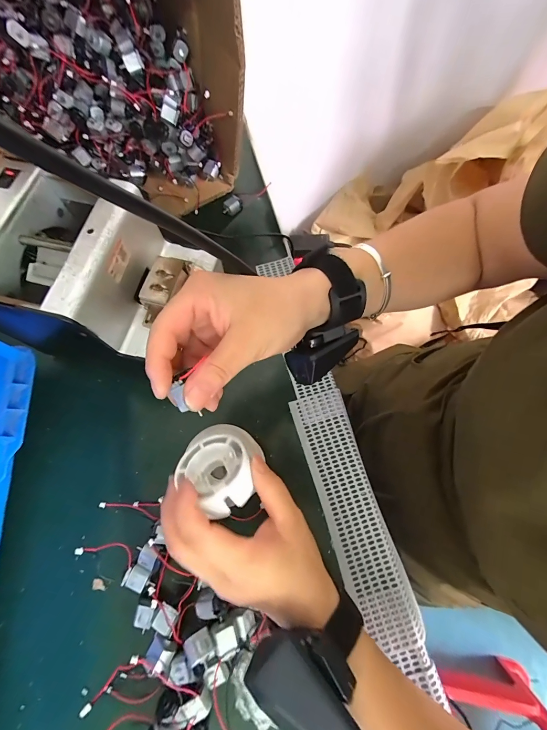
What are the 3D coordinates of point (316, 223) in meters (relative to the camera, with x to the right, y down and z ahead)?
(0.126, -0.416, 0.886)

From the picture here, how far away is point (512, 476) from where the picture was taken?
19.8cm

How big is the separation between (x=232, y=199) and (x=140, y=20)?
214 mm

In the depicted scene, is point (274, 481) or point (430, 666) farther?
point (430, 666)

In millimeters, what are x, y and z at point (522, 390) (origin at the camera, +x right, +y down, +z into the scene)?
(163, 17, 198)

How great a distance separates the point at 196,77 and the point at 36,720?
0.690 m

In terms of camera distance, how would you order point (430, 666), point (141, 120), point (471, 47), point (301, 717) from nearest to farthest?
point (301, 717)
point (430, 666)
point (141, 120)
point (471, 47)

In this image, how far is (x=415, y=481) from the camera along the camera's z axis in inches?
13.83

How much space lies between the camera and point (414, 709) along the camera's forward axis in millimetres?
187

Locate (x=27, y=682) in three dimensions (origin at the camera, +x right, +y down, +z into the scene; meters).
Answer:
(-0.202, 0.260, 0.247)

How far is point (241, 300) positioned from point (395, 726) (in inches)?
10.33

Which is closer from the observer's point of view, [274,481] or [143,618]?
[274,481]

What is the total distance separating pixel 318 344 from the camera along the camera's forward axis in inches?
9.45

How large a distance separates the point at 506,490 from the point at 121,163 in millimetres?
526

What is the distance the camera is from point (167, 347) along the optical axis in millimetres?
170

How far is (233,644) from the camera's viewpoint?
231 mm

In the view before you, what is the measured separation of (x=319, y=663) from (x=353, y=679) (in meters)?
0.026

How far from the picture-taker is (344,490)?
0.965ft

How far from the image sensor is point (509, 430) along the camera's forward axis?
0.676 feet

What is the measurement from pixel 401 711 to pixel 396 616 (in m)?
0.082

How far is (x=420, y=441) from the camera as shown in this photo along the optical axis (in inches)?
13.82

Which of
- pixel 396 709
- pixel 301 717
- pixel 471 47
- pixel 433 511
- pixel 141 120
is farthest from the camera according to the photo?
pixel 471 47

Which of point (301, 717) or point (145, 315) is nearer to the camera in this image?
point (301, 717)
